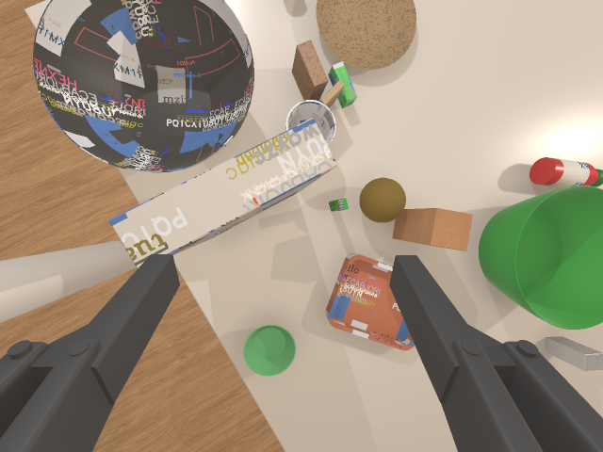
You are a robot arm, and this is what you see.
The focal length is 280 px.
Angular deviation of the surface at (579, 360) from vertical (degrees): 1
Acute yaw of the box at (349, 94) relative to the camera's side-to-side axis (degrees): 66
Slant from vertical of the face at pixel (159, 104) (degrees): 90
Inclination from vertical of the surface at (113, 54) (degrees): 40
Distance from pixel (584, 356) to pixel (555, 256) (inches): 6.2
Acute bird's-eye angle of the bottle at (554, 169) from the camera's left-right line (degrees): 6
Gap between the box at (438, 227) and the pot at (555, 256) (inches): 3.2
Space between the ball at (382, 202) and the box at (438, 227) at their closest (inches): 0.3
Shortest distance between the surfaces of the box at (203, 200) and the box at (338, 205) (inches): 2.0
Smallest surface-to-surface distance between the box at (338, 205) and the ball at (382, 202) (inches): 1.1
